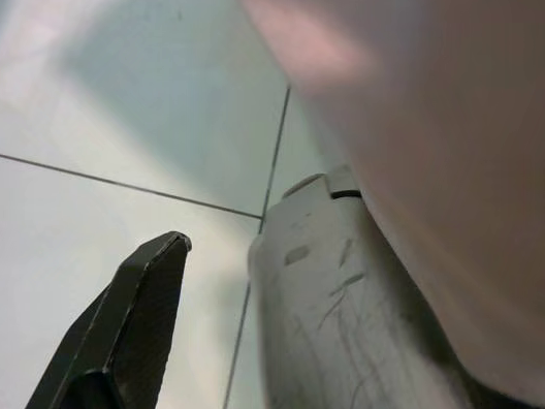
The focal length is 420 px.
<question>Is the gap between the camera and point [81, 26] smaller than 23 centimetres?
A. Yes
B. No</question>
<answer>B</answer>
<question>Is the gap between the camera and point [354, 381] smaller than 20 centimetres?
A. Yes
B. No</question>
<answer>A</answer>
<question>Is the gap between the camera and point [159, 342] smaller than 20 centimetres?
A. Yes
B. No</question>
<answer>A</answer>
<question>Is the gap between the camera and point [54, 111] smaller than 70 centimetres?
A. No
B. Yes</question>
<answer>B</answer>
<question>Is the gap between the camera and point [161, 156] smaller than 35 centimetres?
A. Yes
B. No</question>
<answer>B</answer>
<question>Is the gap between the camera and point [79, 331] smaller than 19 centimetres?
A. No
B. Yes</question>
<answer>B</answer>
